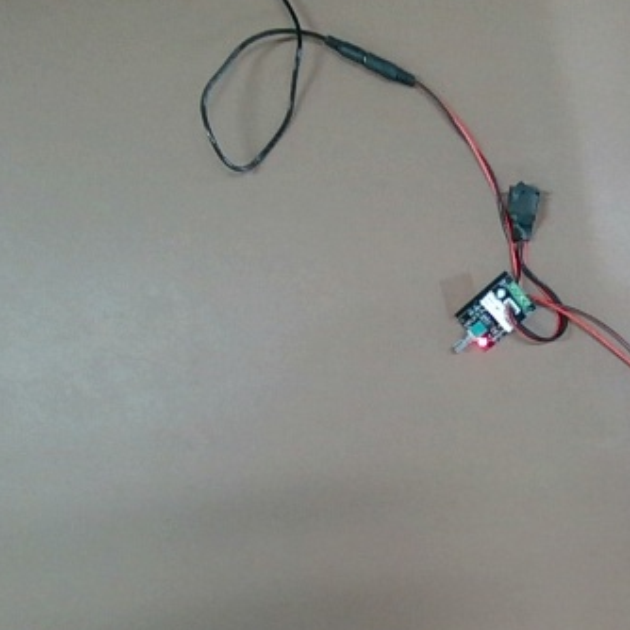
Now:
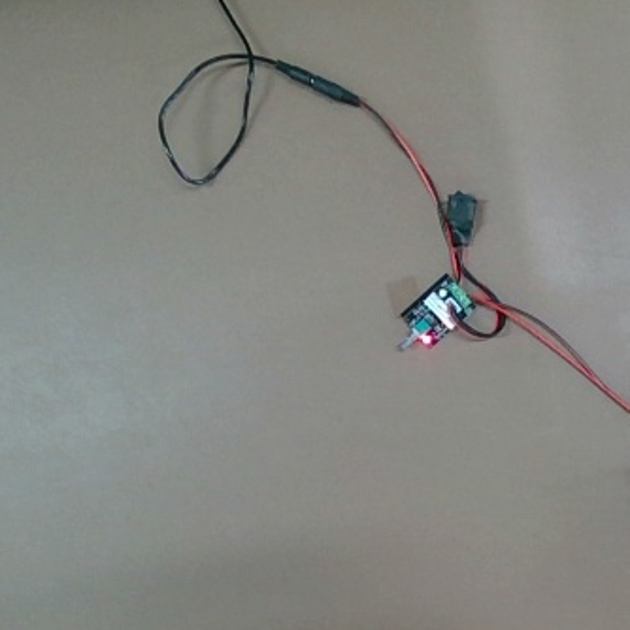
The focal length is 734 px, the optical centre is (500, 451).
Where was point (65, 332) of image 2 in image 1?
[104, 327]
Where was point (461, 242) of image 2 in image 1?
[521, 237]
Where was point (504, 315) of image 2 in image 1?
[566, 318]
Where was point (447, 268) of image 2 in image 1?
[506, 266]
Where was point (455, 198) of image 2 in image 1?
[517, 190]
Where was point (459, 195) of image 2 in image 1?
[521, 186]
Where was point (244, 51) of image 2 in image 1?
[292, 26]
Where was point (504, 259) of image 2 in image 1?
[568, 256]
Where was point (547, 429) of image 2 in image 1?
[609, 440]
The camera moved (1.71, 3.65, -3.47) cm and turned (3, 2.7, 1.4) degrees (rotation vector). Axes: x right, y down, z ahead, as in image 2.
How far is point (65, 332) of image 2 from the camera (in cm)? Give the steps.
In image 1: (104, 327)
Lens distortion: small
Corrected for the turn = (104, 327) rotated by (-3, -2.7, -1.4) degrees = (59, 374)
Disparity in y = 374 − 332 = 42 px
Pixels from centre = 374 − 451 = -77 px
Depth = (focal length × move down − pixels from centre × move ahead) / disparity = (734 × 3.65 − (-77) × (-3.47)) / 42 = (2679.1 − 267.19) / 42 = 2411.91 / 42 = 57.4 cm
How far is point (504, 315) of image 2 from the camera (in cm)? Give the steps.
In image 1: (566, 318)
Lens distortion: small
Corrected for the turn = (566, 318) rotated by (-3, -2.7, -1.4) degrees = (528, 357)
Disparity in y = 357 − 315 = 42 px
Pixels from centre = 357 − 451 = -94 px
Depth = (focal length × move down − pixels from centre × move ahead) / disparity = (734 × 3.65 − (-94) × (-3.47)) / 42 = (2679.1 − 326.18) / 42 = 2352.92 / 42 = 56.0 cm
